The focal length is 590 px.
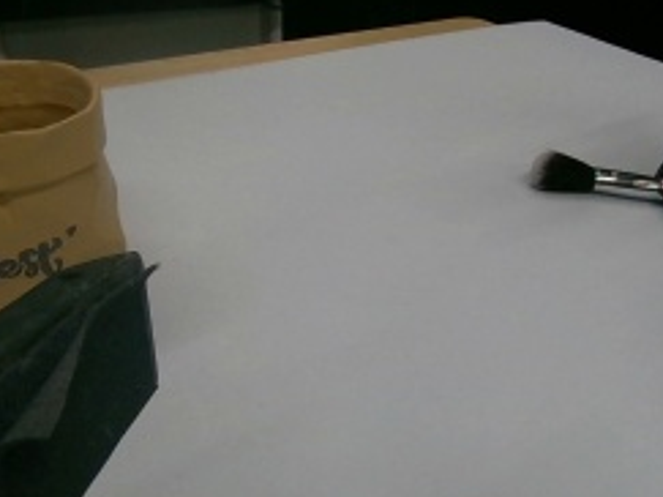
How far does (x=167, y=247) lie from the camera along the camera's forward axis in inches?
10.64

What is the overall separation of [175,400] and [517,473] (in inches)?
4.45

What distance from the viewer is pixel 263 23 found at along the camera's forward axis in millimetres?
1828

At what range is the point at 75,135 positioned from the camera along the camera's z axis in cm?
19.8

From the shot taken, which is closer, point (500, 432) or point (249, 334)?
point (500, 432)

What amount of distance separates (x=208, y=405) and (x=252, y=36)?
180.1cm

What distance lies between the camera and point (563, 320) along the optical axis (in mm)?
240

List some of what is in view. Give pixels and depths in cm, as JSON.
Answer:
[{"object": "makeup brush", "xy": [601, 176], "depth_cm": 32.5}]

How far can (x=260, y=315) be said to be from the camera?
0.774ft

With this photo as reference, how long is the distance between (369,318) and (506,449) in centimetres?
7.4

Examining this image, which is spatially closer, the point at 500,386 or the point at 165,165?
the point at 500,386

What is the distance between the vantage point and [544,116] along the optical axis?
1.370 ft

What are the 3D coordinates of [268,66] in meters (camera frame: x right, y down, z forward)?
(-0.048, -0.141, 0.467)

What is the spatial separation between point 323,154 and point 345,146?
0.018 meters

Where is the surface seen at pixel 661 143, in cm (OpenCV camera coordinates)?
(22.9, -7.3, 39.1)

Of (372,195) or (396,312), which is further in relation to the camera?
(372,195)

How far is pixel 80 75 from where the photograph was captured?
222mm

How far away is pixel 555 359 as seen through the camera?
222 mm
